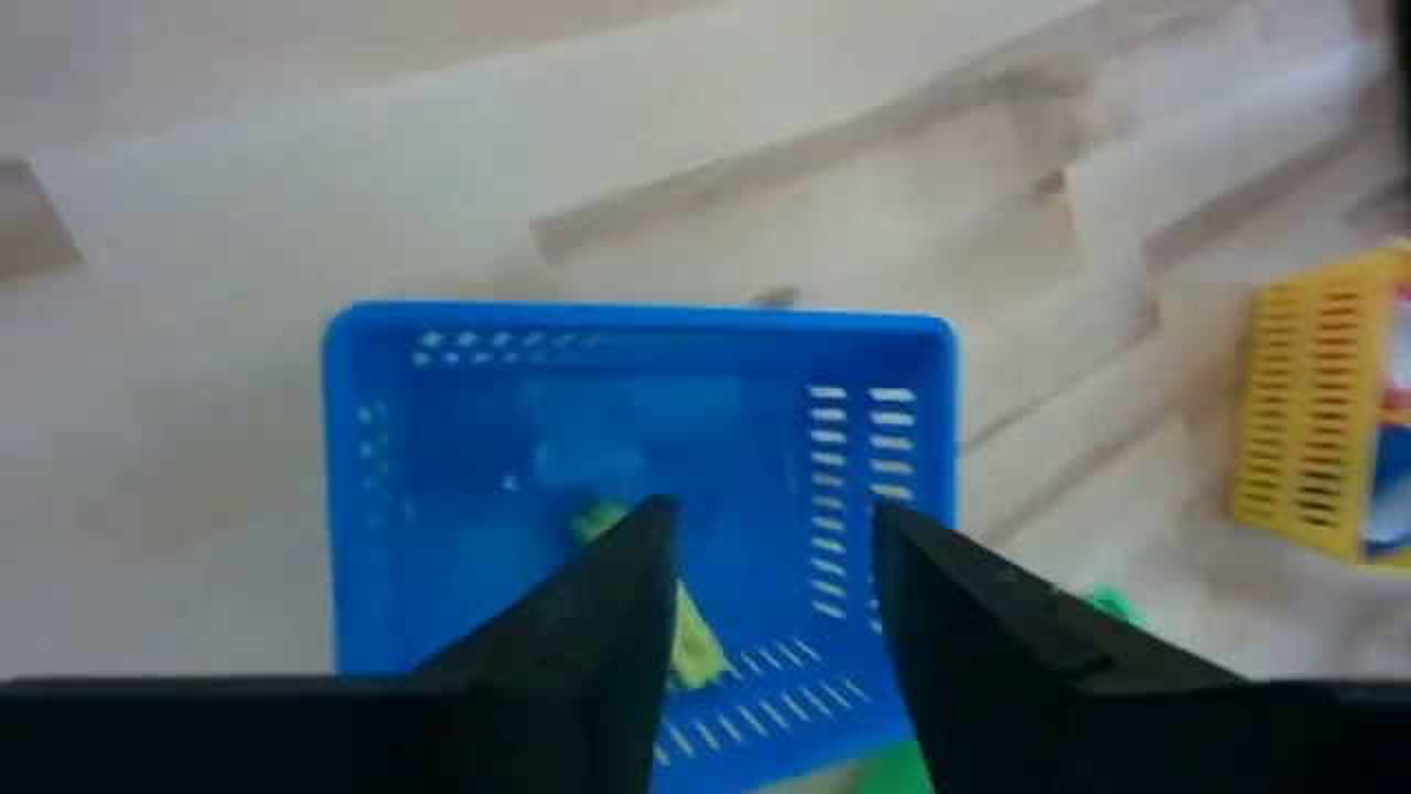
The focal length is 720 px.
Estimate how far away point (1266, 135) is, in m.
0.393
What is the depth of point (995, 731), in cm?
6.9
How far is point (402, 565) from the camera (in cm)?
18.3
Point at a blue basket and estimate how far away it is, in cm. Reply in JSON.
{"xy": [516, 409], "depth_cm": 20.1}
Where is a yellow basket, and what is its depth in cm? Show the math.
Position in the image: (1315, 417)
Edge pixels: (1321, 267), (1321, 550)
Span in pixels = 550 − 267 = 283 px
Physical span ≈ 14.2 cm
Depth = focal length × physical span ÷ span in pixels = 720 × 14.2 ÷ 283 = 36.1 cm
